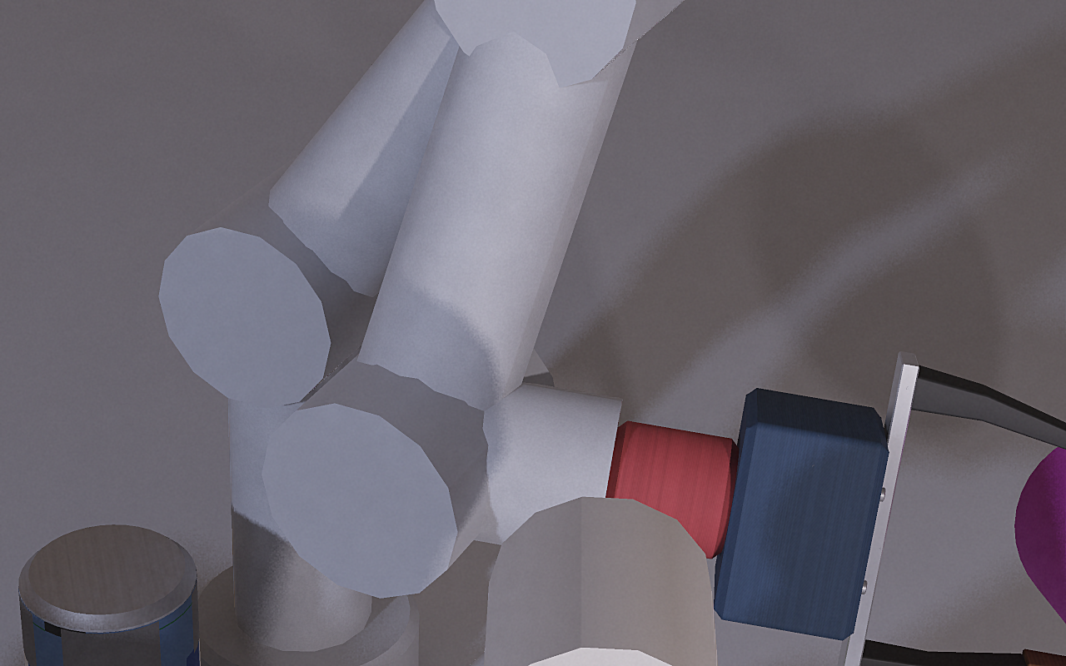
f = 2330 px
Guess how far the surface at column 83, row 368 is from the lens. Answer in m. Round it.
approximately 1.24 m
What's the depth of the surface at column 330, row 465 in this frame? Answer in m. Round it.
approximately 0.79 m
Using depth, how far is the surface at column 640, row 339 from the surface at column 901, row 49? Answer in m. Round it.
approximately 0.47 m
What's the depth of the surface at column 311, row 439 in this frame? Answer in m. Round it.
approximately 0.79 m
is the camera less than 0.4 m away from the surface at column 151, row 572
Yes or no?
no
